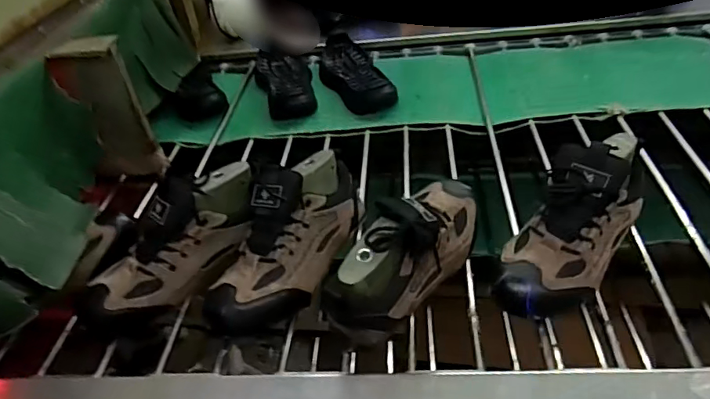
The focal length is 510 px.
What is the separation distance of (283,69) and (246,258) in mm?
609

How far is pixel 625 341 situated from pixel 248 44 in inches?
38.74

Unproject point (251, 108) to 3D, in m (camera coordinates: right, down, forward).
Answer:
(-0.206, -0.182, 1.009)

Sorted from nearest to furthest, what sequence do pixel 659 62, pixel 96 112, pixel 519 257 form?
pixel 519 257
pixel 96 112
pixel 659 62

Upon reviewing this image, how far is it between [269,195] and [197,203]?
9.2 cm

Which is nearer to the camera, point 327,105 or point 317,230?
point 317,230

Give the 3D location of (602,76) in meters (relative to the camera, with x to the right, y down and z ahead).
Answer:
(0.460, -0.230, 0.940)

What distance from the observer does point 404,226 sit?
0.511 meters

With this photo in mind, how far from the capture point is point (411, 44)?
3.757ft

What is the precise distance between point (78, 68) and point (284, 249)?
1.388 ft

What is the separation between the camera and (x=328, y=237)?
624 millimetres

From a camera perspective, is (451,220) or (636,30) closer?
(451,220)

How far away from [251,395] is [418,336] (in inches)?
19.33

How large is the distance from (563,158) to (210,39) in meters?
0.948

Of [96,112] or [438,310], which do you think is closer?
[96,112]

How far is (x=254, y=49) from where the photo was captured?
113.7cm

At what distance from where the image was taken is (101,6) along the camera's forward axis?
863mm

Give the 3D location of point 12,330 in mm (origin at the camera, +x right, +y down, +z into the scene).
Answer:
(-392, 150, 578)

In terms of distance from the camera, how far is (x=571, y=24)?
3.740ft

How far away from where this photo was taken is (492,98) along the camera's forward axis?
95.7cm

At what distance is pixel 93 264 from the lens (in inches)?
25.16

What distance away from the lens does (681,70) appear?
35.62 inches

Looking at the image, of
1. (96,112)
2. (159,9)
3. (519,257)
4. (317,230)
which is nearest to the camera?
(519,257)
